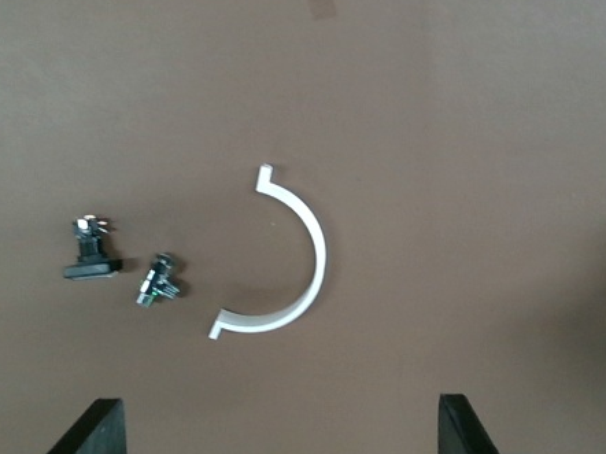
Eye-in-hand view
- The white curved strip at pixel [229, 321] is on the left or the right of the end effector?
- My answer: left.
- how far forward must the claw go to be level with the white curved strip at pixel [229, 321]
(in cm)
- Looks like 39.3 cm.
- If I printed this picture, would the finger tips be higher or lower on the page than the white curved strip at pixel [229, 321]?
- In the picture, the finger tips appear lower than the white curved strip at pixel [229, 321].
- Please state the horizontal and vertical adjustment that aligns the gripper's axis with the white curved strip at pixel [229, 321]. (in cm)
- Move the gripper 8.4 cm left and 9.3 cm down.
